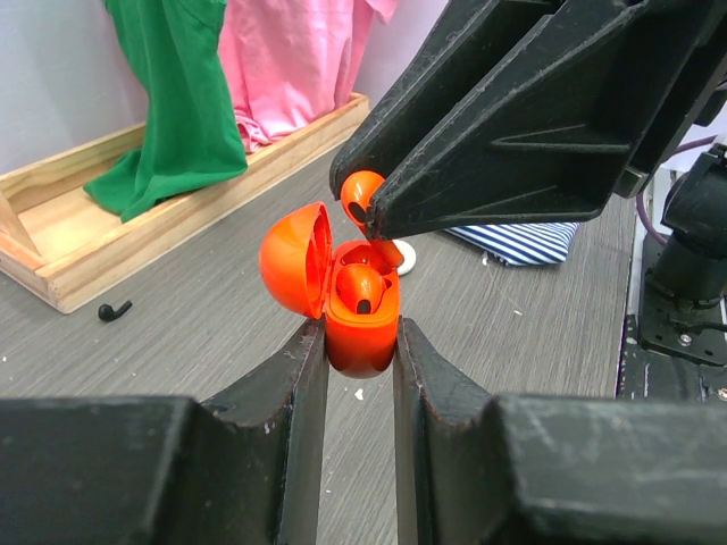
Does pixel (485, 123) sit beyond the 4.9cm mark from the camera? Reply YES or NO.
YES

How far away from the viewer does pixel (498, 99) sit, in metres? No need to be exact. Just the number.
0.11

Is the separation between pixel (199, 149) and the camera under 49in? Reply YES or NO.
YES

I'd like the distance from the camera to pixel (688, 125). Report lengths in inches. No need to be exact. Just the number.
5

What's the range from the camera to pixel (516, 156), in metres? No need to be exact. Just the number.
0.12

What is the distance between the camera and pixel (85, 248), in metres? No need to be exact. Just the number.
0.43

